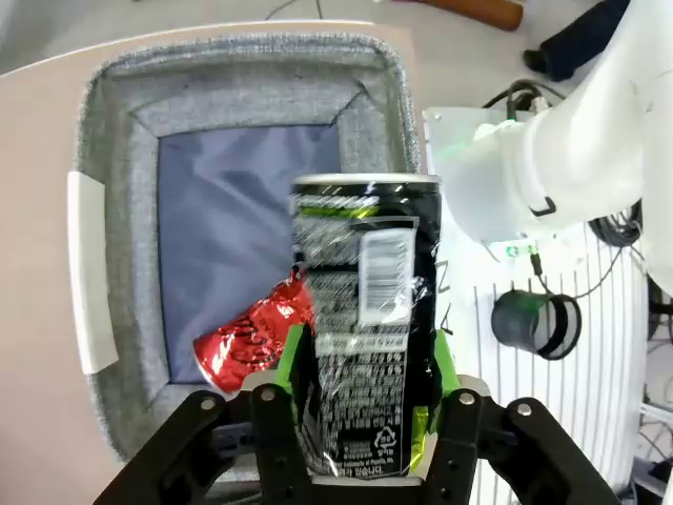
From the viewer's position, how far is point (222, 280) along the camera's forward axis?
281 mm

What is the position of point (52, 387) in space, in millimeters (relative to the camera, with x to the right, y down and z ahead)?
(-283, 112, 279)

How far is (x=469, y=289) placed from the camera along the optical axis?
394 mm

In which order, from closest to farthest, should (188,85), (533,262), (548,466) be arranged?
(548,466) → (188,85) → (533,262)

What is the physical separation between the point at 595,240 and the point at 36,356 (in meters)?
0.668

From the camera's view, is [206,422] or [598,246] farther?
[598,246]

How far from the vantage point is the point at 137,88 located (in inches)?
9.38

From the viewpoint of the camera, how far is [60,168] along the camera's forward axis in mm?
290

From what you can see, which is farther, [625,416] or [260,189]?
[625,416]

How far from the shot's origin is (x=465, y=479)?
3.10 inches

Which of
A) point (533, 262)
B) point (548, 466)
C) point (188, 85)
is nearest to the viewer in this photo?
point (548, 466)

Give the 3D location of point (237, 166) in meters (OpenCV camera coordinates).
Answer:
(-0.086, -0.085, 0.290)

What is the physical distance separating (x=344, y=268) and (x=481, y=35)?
1.427m

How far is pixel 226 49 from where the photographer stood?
222mm

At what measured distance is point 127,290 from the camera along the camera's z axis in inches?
10.07

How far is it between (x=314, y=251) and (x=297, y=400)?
0.161 ft

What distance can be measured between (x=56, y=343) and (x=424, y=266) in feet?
1.136

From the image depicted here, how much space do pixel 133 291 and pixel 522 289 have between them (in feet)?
1.283

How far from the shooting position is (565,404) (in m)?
0.426

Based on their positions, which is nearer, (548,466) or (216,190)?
(548,466)

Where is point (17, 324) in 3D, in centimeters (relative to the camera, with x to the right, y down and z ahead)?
(-32.9, 5.3, 27.8)

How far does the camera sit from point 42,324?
281 millimetres

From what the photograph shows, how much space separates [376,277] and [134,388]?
0.229m
